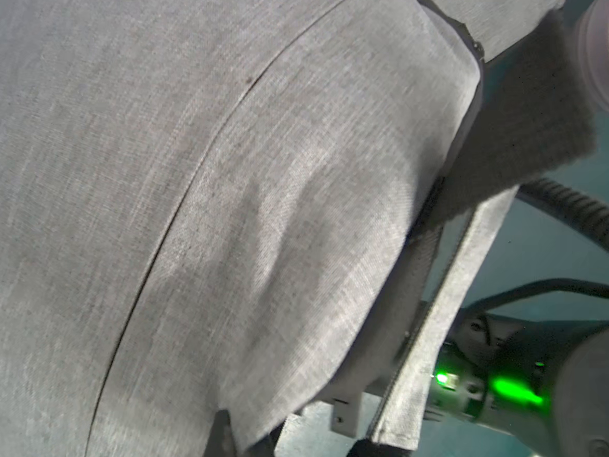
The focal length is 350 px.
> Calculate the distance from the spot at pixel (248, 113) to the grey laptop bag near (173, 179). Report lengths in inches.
1.0 inches
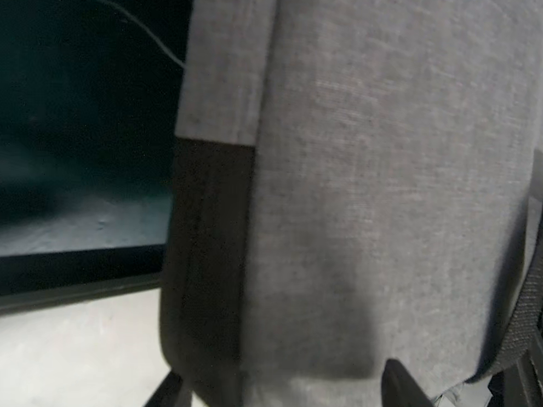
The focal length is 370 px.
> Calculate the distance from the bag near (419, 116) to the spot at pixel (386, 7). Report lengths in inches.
1.0 inches
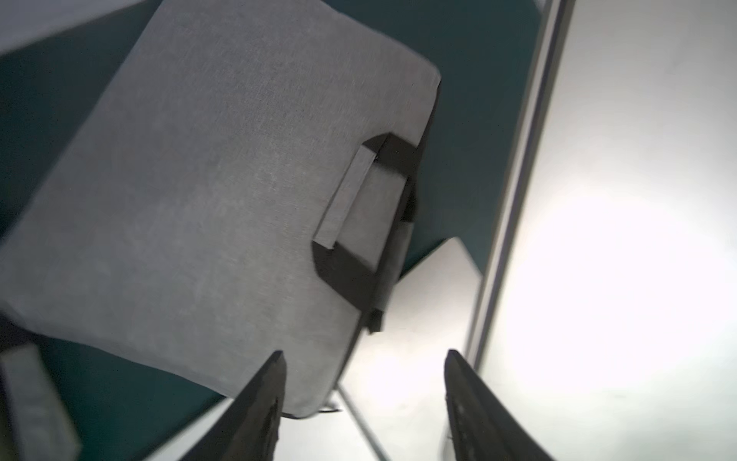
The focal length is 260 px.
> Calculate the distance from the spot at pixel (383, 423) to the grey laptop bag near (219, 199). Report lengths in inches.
11.0 inches
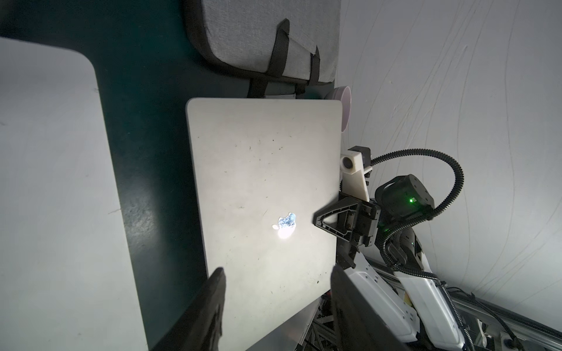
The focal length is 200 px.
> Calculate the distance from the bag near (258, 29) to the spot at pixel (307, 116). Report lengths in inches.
4.7 inches
